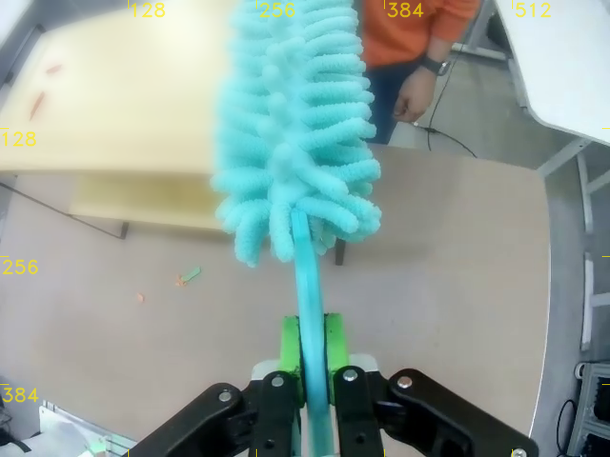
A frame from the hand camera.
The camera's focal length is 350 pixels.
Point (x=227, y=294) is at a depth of 0.561 meters.
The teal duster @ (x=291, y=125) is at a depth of 0.133 meters.
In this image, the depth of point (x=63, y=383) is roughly 0.558 meters.
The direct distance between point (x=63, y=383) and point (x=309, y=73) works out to 0.745 meters.
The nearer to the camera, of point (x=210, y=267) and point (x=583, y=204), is point (x=210, y=267).
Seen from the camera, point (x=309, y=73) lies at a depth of 0.136 meters.
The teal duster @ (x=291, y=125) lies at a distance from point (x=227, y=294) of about 0.464 meters.
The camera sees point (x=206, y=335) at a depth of 0.550 meters.
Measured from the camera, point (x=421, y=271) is 0.503 meters away.
